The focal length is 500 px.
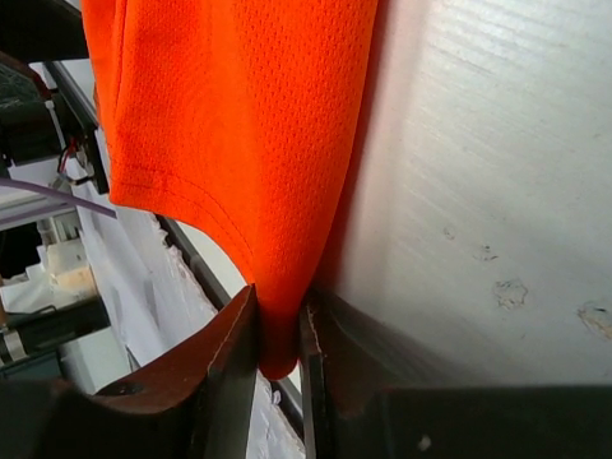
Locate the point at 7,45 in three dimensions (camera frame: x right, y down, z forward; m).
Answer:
(-0.171, -0.106, 0.284)

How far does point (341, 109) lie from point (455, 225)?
1.23 inches

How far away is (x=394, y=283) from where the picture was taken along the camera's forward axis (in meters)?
0.110

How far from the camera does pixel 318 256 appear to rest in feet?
0.404

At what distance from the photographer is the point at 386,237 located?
10.7cm

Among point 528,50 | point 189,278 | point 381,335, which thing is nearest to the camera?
point 528,50

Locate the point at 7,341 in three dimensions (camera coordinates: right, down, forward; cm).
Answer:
(-53.1, 19.8, 86.9)

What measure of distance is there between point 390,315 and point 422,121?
0.047 m

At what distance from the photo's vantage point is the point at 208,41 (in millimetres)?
140

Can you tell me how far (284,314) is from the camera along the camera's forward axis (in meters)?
0.133

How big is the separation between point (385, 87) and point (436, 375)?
0.199 ft

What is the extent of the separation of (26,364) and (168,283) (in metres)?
0.763

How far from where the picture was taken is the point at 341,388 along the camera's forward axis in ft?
0.249

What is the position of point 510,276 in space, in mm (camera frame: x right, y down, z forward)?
(33, 8, 81)

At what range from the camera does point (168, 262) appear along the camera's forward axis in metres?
0.287

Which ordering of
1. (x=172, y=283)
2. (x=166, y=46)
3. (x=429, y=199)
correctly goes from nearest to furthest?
(x=429, y=199), (x=166, y=46), (x=172, y=283)

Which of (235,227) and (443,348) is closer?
(443,348)

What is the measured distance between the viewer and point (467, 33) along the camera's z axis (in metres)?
0.075

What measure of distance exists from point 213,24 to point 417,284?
86 millimetres

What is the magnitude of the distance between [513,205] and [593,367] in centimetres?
2.6

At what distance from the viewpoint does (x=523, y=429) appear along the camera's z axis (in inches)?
1.29

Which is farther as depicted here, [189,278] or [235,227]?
[189,278]

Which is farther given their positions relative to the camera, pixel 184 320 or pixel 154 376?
pixel 184 320
